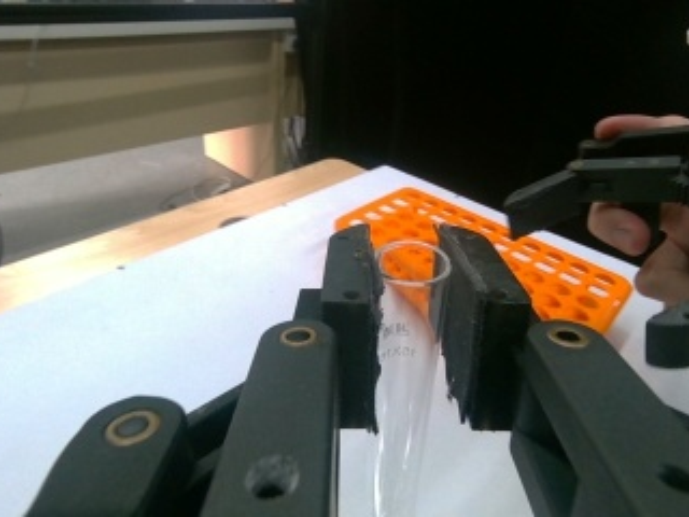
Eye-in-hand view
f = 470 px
Looking at this photo, would you say the point at (143, 182) is nearer to the camera than the point at (35, 22)? Answer yes or no. Answer: No
Need depth of the point at (315, 238) from the camera. Round it. Answer: Roughly 51 centimetres
In this picture, how far from the camera is the point at (578, 466)? Round it. Answer: Roughly 6 centimetres
How far away from the viewer does the point at (110, 197) sit? Round it. Answer: Roughly 195 centimetres
farther from camera: the point at (311, 35) than the point at (218, 375)? Answer yes or no. Answer: Yes
